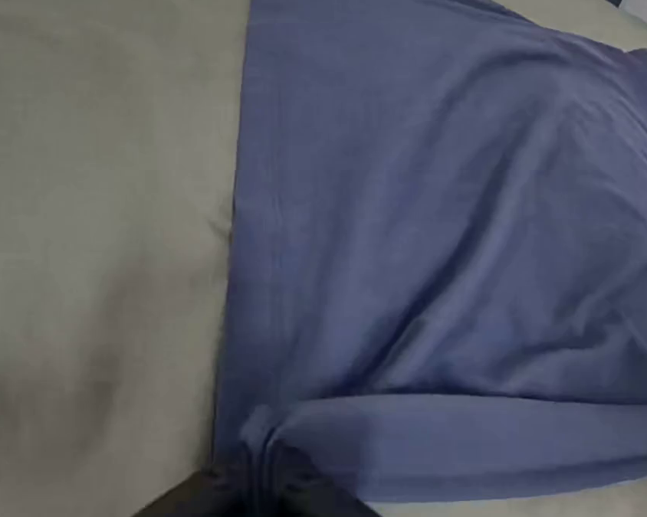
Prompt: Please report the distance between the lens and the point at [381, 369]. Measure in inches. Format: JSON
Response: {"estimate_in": 6.2}

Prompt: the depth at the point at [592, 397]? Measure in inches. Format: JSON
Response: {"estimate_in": 7.0}

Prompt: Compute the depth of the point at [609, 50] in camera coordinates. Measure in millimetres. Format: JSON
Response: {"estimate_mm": 445}

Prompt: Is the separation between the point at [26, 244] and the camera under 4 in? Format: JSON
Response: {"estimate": false}

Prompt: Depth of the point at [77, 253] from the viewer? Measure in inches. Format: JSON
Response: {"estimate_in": 5.6}

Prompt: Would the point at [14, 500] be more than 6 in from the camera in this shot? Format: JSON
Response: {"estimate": false}

